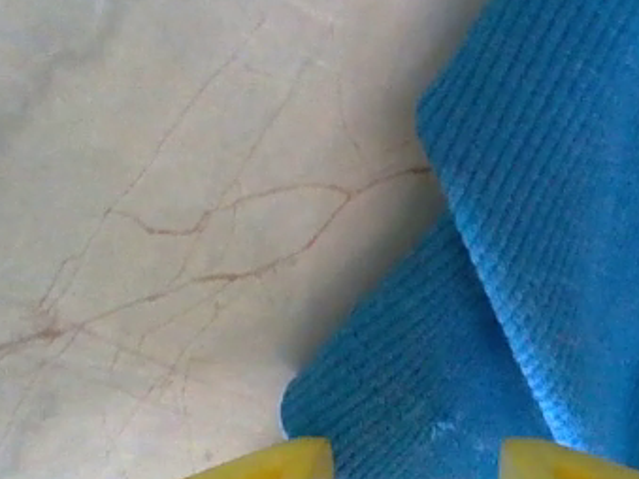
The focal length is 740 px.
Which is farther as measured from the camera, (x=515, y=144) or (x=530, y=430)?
(x=530, y=430)

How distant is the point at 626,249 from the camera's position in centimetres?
9.4

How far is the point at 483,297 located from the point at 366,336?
1.6 centimetres

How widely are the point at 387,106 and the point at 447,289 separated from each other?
0.085 feet

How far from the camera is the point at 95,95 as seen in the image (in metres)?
0.08

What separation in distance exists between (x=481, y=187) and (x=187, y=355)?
0.04 m

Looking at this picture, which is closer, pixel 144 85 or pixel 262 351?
pixel 144 85

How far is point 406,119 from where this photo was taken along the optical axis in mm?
87

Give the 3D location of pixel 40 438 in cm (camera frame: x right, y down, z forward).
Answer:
(-3.7, 2.6, 10.5)

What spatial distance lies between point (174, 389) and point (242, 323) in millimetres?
14

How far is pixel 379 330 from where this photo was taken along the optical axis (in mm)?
99

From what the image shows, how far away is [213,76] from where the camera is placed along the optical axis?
0.08 m

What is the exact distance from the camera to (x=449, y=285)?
9.6 centimetres

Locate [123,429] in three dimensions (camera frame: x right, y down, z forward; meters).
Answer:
(-0.027, 0.026, 0.107)

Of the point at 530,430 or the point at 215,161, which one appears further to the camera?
the point at 530,430

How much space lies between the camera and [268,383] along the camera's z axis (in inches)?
4.25

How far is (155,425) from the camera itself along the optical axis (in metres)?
0.11

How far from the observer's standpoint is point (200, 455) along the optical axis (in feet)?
0.37

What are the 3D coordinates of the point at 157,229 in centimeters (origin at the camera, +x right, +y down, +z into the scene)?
(-1.9, -0.1, 8.9)

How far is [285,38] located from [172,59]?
0.01 m

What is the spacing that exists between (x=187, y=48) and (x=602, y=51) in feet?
0.15
